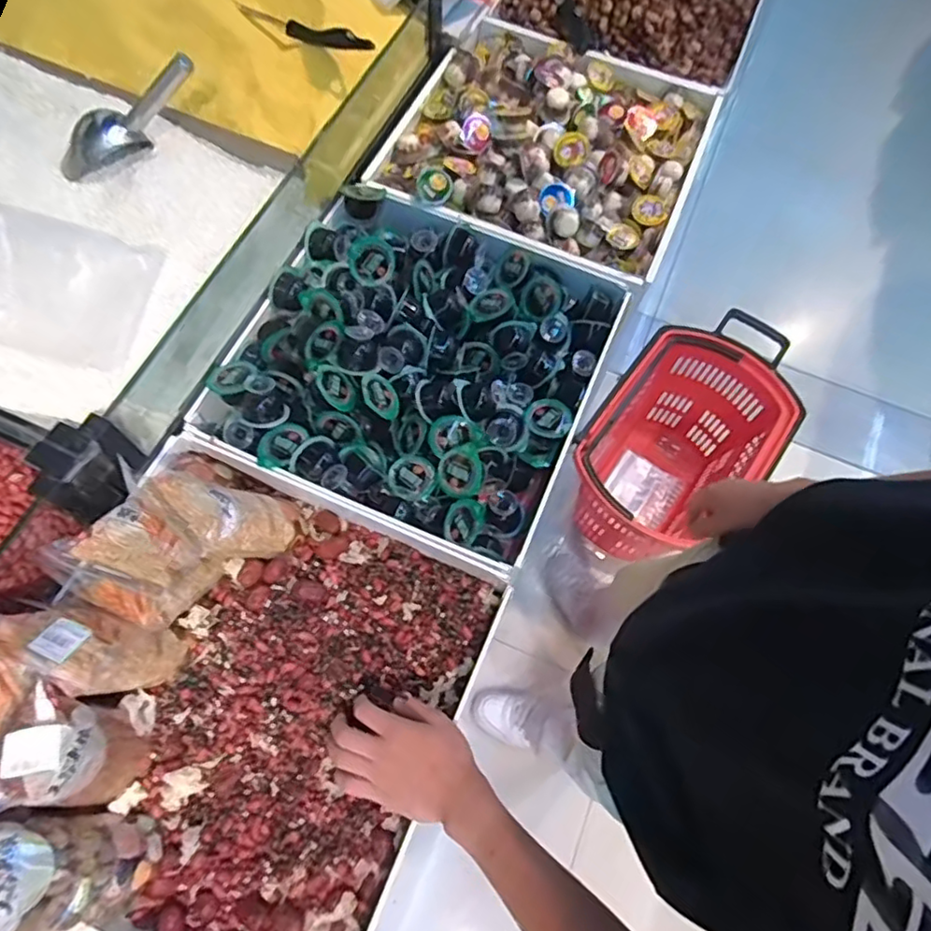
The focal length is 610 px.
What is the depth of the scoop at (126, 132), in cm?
64.9
